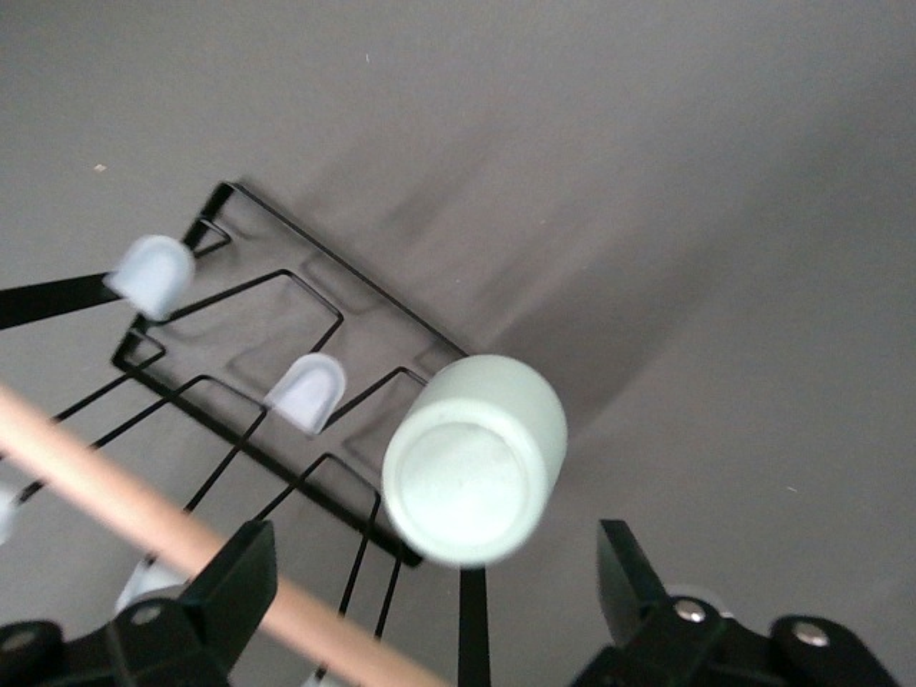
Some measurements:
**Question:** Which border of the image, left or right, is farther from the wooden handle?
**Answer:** right

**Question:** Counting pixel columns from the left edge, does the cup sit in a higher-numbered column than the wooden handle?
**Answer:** yes

